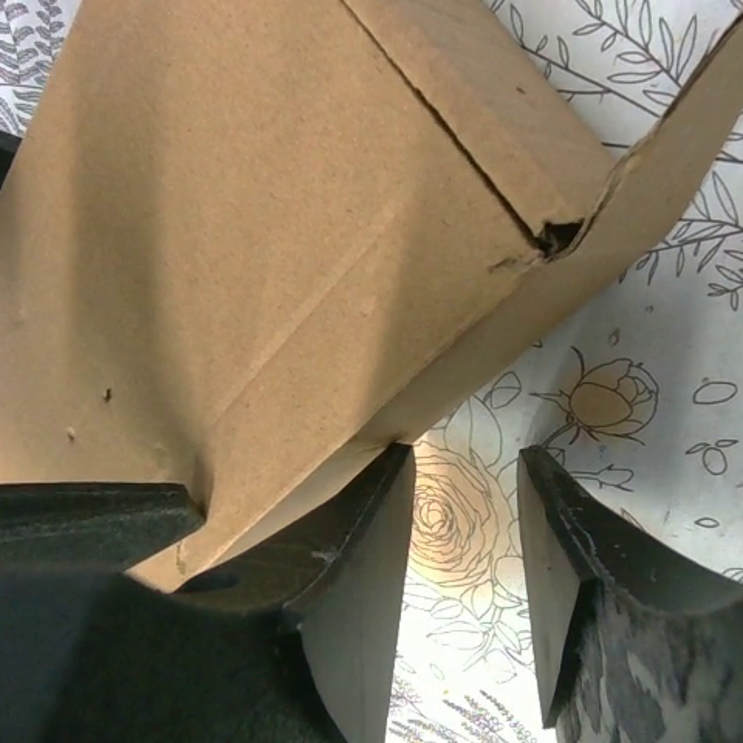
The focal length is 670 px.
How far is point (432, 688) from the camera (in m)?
0.183
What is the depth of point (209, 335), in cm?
11.9
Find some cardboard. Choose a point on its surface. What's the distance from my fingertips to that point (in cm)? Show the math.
Where the fingertips would meet: at (464, 461), depth ~ 14.9 cm
Cardboard: at (318, 208), depth ~ 10.2 cm
Ahead = object depth - fingertip depth = 10.2 - 14.9 = -4.7 cm
Right of the fingertips ~ -2.2 cm
Down from the fingertips ~ -4.4 cm
Total distance = sqrt(ahead**2 + right**2 + down**2) = sqrt((-4.7)**2 + (-2.2)**2 + (-4.4)**2) = 6.8 cm
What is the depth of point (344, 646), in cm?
7.6
